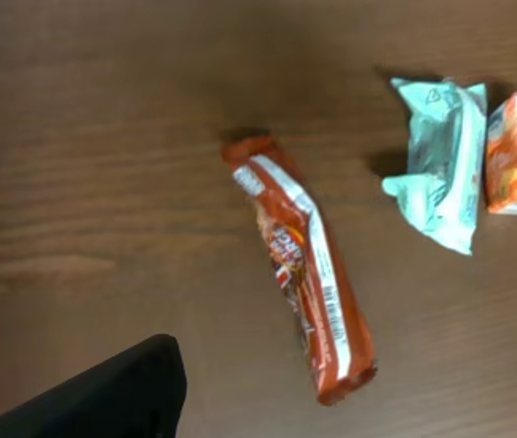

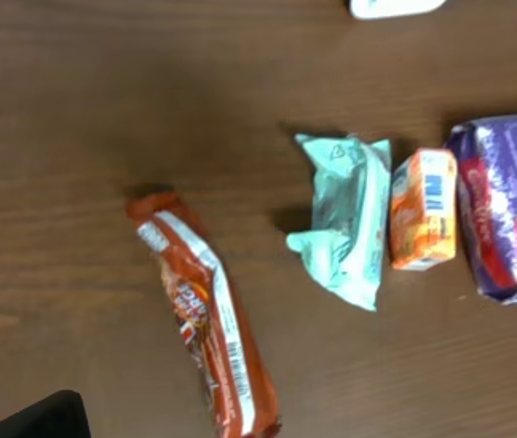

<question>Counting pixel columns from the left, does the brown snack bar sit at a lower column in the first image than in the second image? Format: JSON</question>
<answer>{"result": "no"}</answer>
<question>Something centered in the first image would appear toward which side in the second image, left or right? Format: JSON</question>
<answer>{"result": "left"}</answer>
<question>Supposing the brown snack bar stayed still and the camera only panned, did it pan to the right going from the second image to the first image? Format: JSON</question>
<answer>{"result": "no"}</answer>
